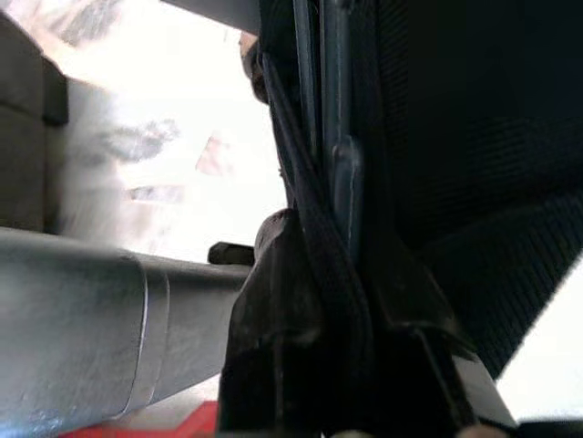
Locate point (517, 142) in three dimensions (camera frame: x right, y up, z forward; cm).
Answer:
(4.8, 1.5, 7.8)

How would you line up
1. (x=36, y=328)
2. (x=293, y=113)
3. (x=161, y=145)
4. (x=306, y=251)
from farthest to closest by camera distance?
1. (x=161, y=145)
2. (x=36, y=328)
3. (x=293, y=113)
4. (x=306, y=251)

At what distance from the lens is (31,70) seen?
2.747 feet

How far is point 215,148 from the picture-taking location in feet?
2.795

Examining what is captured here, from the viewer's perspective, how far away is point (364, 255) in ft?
0.210

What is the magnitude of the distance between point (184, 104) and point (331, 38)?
89.1cm

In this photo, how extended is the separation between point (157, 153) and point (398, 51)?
2.927 ft

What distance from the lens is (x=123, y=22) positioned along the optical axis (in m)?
0.960

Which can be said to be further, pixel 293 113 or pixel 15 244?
pixel 15 244

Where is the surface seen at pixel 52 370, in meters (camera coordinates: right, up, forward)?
(-0.089, -0.057, 0.136)

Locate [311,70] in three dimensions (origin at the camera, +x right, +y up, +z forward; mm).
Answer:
(5, 34, 86)

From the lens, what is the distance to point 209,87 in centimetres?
88.4

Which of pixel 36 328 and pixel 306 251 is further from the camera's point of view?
pixel 36 328

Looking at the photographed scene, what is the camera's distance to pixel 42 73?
2.788ft

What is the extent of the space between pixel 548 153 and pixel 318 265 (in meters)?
0.054

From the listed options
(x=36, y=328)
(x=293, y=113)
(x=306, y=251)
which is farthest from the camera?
(x=36, y=328)

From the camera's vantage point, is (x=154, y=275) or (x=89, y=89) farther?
(x=89, y=89)

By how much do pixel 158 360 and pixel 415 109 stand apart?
0.540 ft

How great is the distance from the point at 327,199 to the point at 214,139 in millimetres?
827

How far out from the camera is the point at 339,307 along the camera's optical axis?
5.9cm

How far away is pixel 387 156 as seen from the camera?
0.266 feet

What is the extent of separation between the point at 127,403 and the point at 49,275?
2.76 inches

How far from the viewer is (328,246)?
0.063m
